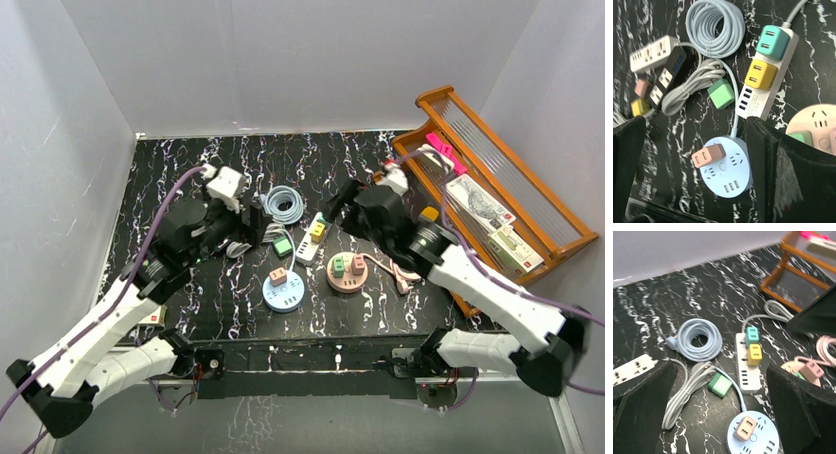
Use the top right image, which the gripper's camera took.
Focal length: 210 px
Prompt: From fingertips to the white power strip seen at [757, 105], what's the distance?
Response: 0.217 m

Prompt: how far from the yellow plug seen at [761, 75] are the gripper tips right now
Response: 0.176 m

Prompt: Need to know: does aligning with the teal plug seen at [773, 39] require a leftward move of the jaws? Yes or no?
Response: no

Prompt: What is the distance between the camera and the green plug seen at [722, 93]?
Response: 0.395 m

